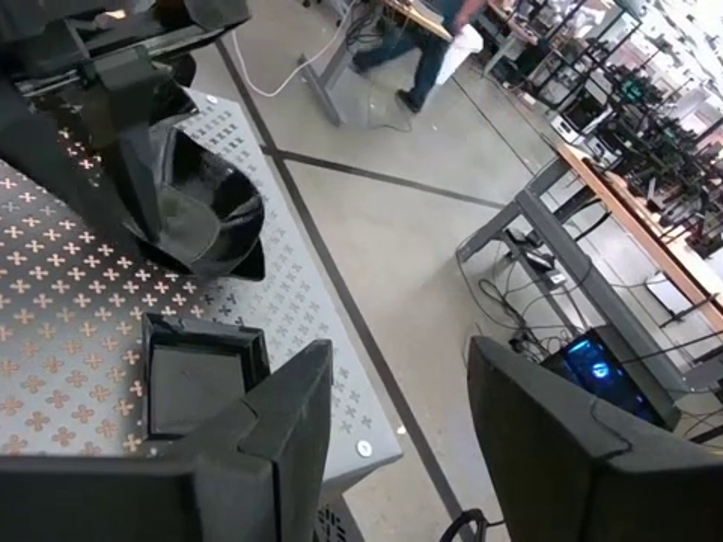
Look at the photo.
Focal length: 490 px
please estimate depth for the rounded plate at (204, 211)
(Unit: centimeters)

27.8 cm

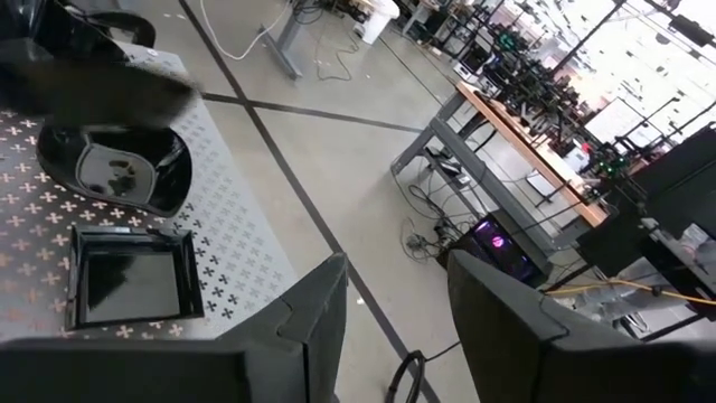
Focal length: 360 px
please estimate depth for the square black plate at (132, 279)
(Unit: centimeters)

21.1 cm

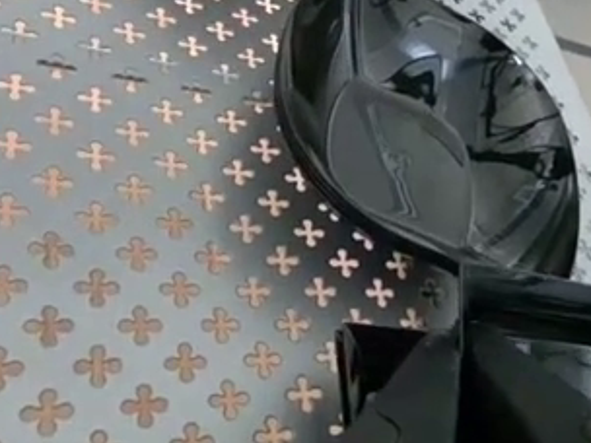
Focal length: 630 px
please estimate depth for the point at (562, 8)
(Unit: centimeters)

249.7 cm

